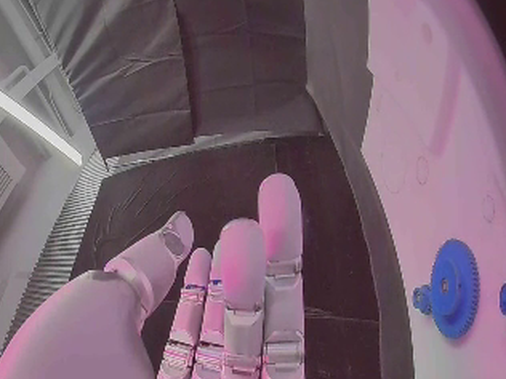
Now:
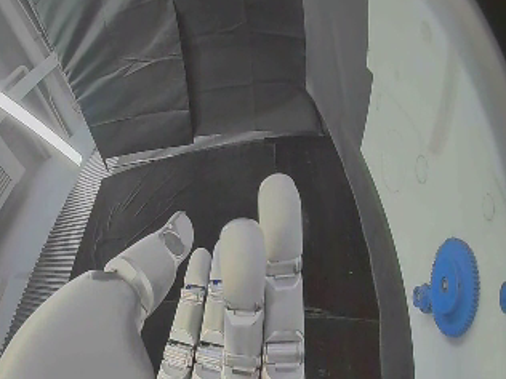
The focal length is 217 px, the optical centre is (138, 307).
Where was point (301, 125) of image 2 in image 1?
[302, 125]
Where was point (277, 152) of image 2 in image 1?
[278, 153]
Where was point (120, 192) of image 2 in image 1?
[121, 192]
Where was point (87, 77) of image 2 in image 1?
[87, 77]
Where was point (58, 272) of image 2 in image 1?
[58, 272]
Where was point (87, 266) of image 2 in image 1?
[87, 266]
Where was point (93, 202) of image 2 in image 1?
[93, 202]
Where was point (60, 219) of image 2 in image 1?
[60, 219]
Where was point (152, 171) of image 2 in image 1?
[153, 172]
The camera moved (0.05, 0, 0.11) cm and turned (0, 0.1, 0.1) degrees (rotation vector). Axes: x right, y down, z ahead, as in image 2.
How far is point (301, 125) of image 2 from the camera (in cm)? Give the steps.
Same point in image 1: (302, 125)
Lens distortion: too large to triangulate
Estimated depth ≈ 77.2 cm
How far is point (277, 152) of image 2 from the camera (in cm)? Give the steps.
Same point in image 1: (278, 153)
Lens distortion: too large to triangulate
Estimated depth ≈ 83.1 cm
